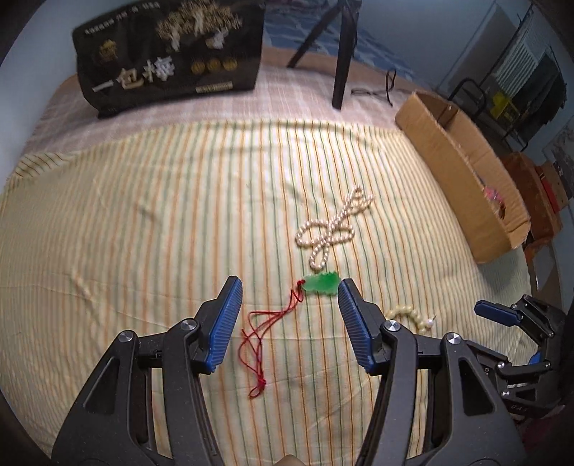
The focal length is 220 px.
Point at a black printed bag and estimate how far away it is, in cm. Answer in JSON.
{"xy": [169, 57], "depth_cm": 17.1}
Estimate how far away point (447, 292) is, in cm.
18.2
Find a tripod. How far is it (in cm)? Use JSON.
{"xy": [341, 54], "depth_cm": 22.9}
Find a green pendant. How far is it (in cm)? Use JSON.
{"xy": [321, 283], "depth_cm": 16.3}
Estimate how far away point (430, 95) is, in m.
0.256
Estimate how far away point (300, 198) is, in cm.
19.1
